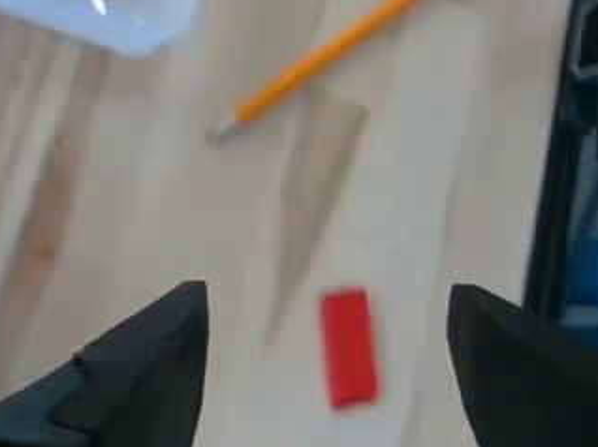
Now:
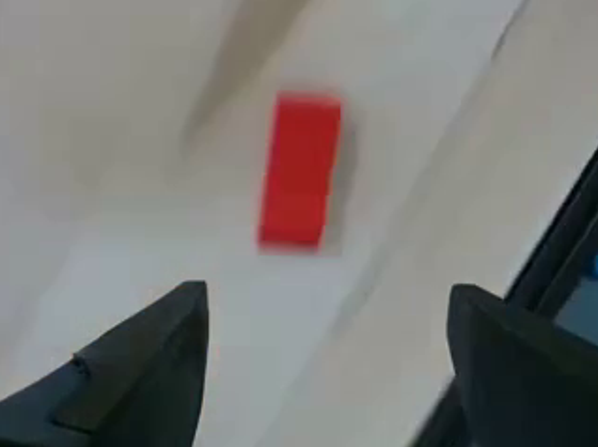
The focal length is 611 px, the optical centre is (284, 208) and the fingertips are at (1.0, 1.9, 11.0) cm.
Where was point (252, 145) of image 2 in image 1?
[310, 336]
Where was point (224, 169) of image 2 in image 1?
[296, 357]
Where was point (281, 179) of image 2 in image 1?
[337, 353]
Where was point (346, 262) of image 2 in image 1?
[395, 406]
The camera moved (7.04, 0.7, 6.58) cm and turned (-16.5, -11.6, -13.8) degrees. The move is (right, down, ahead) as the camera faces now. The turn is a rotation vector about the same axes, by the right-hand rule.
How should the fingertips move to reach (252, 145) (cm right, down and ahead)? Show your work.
In image 1: (310, 336)
Lens distortion: small
With the camera's turn undone = (310, 336) rotated by (16.5, 11.6, 13.8) degrees = (424, 178)
Shift in x = 424 − 252 = 172 px
Pixels from centre = 424 − 284 = 140 px
Depth = (focal length × move right − pixels from centre × move ahead) / shift = (611 × 7.04 − 140 × 6.58) / 172 = (4301.44 − 921.2) / 172 = 3380.24 / 172 = 19.7 cm
Right of the camera = (x − centre x) × depth / focal length = (252 − 284) × 19.7 / 611 = -1.0 cm
Down from the camera = (y − centre y) × depth / focal length = (145 − 208) × 19.7 / 611 = -2.0 cm
Offset = (right, down, depth) − fingertips = (-1.0, -2.0, 19.7) − (1.0, 1.9, 11.0) = (-2.0, -3.9, 8.7) cm
Between the fingers? no
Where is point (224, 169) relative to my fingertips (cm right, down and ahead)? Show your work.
In image 1: (296, 357)
Lens distortion: small
With the camera's turn undone = (296, 357) rotated by (16.5, 11.6, 13.8) degrees = (405, 194)
Shift in x = 405 − 224 = 181 px
Pixels from centre = 405 − 284 = 121 px
Depth = (focal length × move right − pixels from centre × move ahead) / shift = (611 × 7.04 − 121 × 6.58) / 181 = (4301.44 − 796.18) / 181 = 3505.26 / 181 = 19.4 cm
Right of the camera = (x − centre x) × depth / focal length = (224 − 284) × 19.4 / 611 = -1.9 cm
Down from the camera = (y − centre y) × depth / focal length = (169 − 208) × 19.4 / 611 = -1.2 cm
Offset = (right, down, depth) − fingertips = (-1.9, -1.2, 19.4) − (1.0, 1.9, 11.0) = (-2.9, -3.1, 8.4) cm
Between the fingers? no
